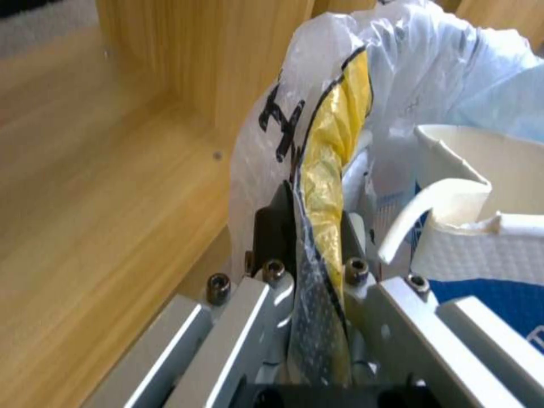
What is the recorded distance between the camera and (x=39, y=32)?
22.76 inches

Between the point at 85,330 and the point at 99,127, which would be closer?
the point at 85,330

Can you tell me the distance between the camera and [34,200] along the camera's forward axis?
1.067ft

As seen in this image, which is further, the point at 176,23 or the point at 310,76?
the point at 176,23

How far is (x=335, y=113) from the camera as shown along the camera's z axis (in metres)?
0.121

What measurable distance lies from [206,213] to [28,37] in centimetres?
52.8

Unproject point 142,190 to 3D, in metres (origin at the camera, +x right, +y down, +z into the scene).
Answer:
(-0.170, -0.016, 0.365)

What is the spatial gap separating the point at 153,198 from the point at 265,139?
26.0cm

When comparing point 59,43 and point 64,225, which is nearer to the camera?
point 64,225

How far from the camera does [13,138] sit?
359 millimetres

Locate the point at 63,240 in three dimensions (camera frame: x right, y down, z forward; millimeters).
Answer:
(-236, 29, 310)

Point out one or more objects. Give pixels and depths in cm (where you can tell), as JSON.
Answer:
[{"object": "plastic liner", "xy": [334, 68]}, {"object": "yellow wrapper", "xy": [331, 165], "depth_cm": 12.0}]

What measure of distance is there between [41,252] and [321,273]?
33.6cm

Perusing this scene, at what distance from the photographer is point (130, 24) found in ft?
1.479

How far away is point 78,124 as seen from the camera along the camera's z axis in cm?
39.2

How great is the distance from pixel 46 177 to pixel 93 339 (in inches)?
7.04

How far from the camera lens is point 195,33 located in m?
0.378

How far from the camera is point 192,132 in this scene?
1.413ft
